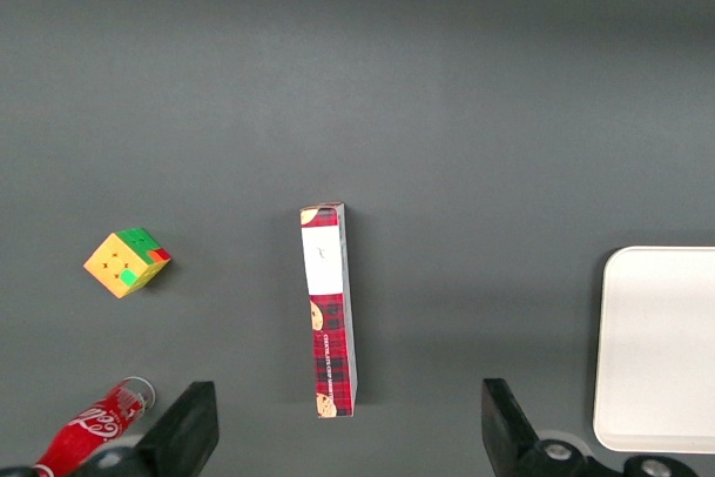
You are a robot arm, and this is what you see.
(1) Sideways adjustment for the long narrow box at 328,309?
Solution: Left by 4.1 cm
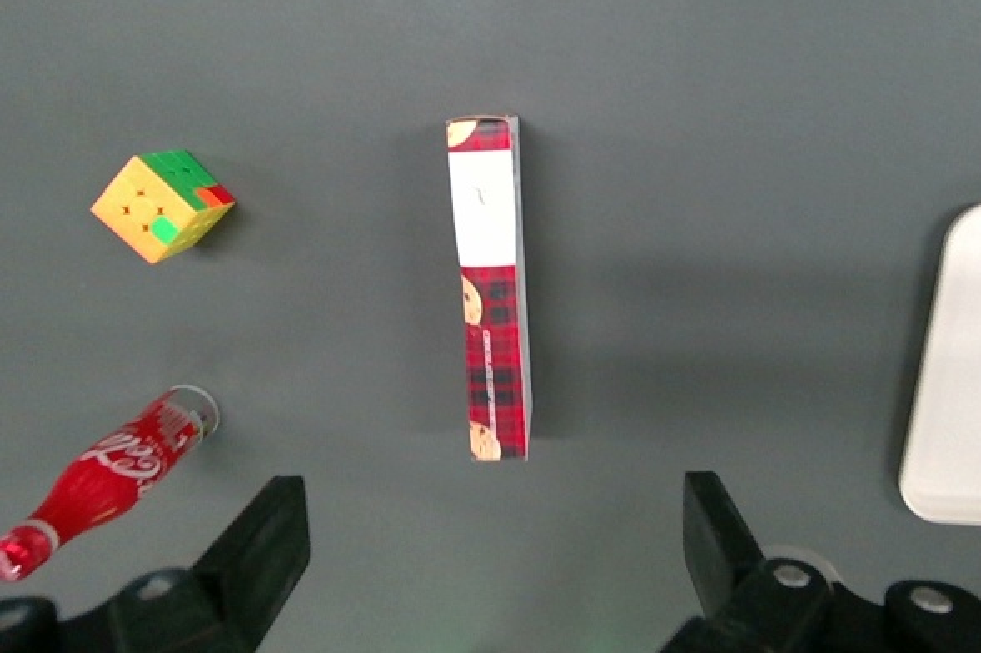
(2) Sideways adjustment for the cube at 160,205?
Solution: Left by 25.5 cm
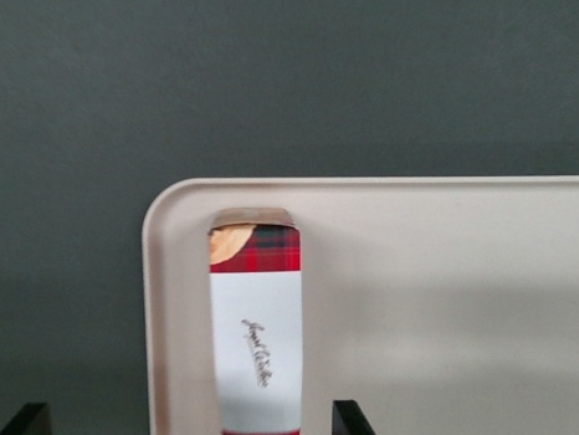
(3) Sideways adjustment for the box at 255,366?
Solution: Right by 2.6 cm
